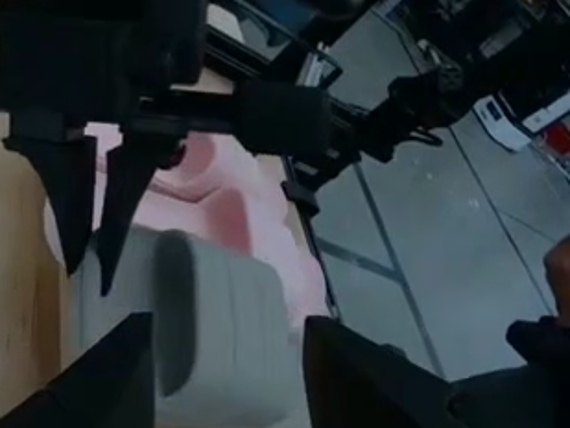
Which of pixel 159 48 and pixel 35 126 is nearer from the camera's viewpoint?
pixel 159 48

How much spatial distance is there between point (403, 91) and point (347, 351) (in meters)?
0.94

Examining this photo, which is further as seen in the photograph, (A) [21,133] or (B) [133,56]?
(A) [21,133]

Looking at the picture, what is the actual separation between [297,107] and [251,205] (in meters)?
0.22

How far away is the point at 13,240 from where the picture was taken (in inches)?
16.10

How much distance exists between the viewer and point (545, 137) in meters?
5.82

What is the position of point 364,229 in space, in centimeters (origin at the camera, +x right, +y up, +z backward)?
(36.3, -7.8, -298.1)

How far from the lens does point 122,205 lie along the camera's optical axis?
0.836 ft

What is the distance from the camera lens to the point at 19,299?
0.39 m

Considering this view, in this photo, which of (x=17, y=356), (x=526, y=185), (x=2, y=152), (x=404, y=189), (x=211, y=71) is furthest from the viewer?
(x=526, y=185)

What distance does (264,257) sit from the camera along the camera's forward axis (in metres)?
0.44

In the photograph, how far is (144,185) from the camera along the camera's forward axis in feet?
0.84

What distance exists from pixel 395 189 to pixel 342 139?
2.63 metres

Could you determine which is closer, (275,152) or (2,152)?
(275,152)

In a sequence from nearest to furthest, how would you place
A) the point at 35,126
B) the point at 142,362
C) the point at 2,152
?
the point at 142,362
the point at 35,126
the point at 2,152

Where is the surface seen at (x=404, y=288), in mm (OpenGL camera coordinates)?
(541, -352, -2913)

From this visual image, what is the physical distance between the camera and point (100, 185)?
0.36m

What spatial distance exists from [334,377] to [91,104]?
13.1 cm

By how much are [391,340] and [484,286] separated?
1.29 meters

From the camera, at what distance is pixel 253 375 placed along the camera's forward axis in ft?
0.99

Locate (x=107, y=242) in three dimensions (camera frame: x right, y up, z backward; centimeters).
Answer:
(-8.1, -1.3, -26.3)

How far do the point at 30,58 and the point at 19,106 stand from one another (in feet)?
0.06

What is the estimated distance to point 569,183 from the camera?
20.430ft
